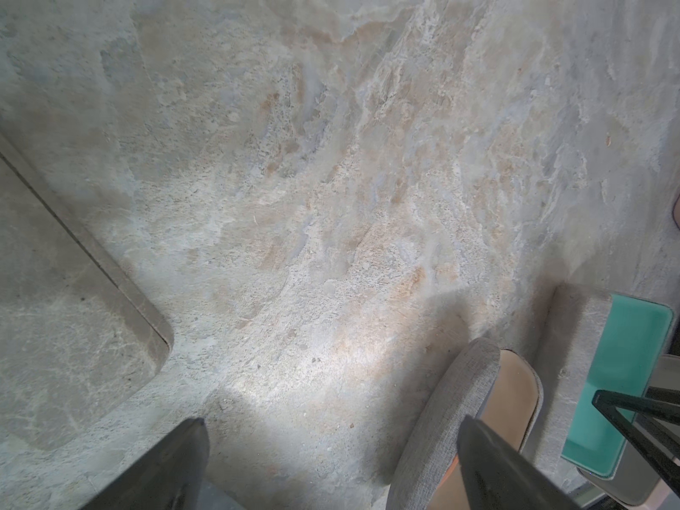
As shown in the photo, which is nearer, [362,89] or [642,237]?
[362,89]

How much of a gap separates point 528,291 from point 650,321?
0.350 ft

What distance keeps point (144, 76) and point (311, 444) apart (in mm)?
241

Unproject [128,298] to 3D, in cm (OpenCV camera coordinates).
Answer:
(-10.7, 2.1, 14.2)

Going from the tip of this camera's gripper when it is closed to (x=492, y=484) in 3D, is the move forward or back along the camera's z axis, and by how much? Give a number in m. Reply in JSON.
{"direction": "back", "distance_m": 0.021}

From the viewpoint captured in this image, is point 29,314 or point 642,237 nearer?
point 29,314

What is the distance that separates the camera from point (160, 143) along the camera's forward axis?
0.488 feet

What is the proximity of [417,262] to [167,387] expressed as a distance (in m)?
0.18

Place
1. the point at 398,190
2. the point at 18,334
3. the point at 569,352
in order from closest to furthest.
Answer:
the point at 18,334, the point at 398,190, the point at 569,352

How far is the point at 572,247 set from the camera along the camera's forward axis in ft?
0.89

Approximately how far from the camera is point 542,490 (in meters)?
0.06

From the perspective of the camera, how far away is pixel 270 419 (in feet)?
0.65

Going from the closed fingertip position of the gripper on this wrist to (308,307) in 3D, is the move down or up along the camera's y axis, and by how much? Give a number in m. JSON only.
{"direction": "up", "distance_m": 0.020}

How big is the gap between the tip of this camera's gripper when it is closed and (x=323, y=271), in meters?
0.11

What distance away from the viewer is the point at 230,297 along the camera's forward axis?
17.5 centimetres

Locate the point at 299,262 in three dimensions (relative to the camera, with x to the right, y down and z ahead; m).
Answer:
(-0.026, 0.005, 0.185)

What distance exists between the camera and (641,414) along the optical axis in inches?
9.70

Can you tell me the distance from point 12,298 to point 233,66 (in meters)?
0.14

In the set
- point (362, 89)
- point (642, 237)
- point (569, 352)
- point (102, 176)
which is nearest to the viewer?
point (102, 176)

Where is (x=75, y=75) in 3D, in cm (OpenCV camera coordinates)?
(-12.3, -7.8, 13.3)

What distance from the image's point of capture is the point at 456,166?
21.2cm

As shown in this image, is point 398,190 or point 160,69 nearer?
point 160,69

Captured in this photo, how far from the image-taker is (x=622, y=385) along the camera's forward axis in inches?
10.36

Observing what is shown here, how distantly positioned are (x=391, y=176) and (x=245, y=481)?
228mm

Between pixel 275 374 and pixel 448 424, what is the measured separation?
0.405 feet

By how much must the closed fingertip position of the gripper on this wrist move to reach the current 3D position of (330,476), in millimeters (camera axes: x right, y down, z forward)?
(-7, 114, 131)

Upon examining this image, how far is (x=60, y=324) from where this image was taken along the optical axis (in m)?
0.12
